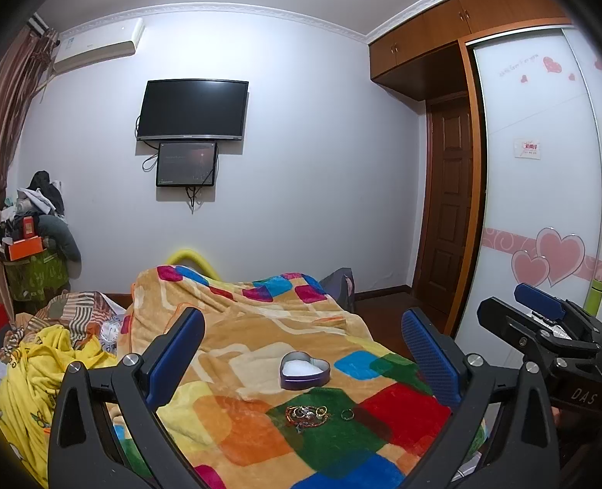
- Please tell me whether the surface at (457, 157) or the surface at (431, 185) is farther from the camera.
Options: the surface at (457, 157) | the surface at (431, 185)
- the surface at (431, 185)
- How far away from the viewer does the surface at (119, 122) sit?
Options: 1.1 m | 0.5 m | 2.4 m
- 1.1 m
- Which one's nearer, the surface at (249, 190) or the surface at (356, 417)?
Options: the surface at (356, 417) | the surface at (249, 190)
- the surface at (356, 417)
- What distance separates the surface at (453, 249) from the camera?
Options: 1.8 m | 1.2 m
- 1.8 m
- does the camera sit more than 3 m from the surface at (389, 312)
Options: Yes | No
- No
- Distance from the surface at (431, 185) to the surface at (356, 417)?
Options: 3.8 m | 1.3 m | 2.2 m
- 2.2 m
